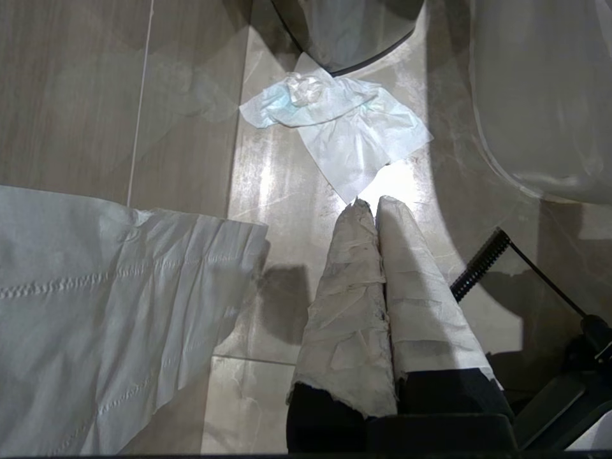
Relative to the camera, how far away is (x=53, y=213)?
0.12 meters

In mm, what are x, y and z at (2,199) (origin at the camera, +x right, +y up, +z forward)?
(-72, 7, 101)

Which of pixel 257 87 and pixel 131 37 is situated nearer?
pixel 131 37

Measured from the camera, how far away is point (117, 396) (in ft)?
0.56

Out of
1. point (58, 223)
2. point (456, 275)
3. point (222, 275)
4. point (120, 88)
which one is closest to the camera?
point (58, 223)

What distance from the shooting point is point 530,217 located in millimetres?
609

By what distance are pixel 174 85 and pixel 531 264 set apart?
1.799ft

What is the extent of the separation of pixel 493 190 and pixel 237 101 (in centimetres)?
41.4

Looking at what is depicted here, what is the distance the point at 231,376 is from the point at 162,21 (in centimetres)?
49.0

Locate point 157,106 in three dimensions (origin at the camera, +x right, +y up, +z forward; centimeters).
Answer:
(-13.9, 11.6, 39.7)

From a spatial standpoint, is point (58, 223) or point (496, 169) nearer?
point (58, 223)

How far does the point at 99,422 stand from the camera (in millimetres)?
161

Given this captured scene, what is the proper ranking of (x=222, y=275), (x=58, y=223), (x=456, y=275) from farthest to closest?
(x=456, y=275) > (x=222, y=275) > (x=58, y=223)

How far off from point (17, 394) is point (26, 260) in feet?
0.12

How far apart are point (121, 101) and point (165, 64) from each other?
0.08 metres

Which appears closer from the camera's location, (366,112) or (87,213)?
(87,213)

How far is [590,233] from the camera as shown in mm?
602

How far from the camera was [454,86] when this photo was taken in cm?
62.3

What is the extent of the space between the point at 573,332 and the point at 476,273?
17.3 centimetres

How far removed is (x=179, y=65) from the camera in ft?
1.40

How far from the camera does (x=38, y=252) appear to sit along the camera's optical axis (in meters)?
0.11

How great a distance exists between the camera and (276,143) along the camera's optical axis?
0.63m

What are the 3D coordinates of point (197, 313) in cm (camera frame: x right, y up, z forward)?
(-6.4, -5.0, 24.8)
